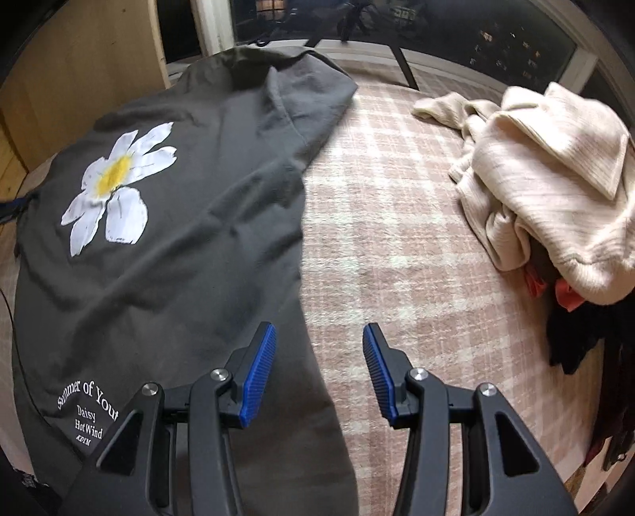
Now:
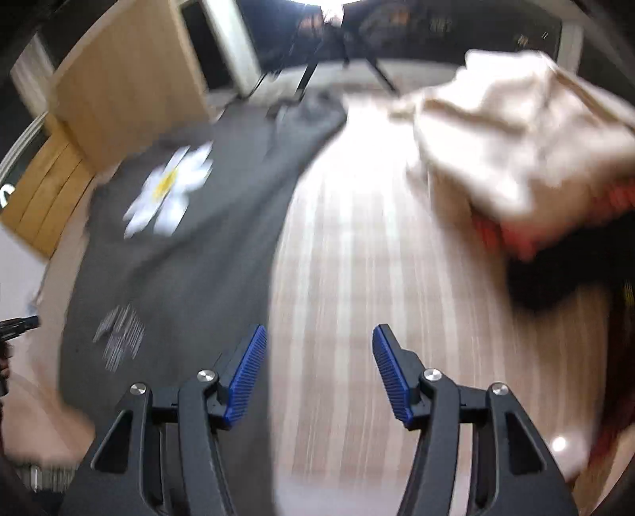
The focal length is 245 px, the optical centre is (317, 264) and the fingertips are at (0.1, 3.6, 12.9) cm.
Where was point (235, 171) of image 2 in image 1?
[216, 160]
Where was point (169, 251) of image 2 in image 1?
[140, 268]
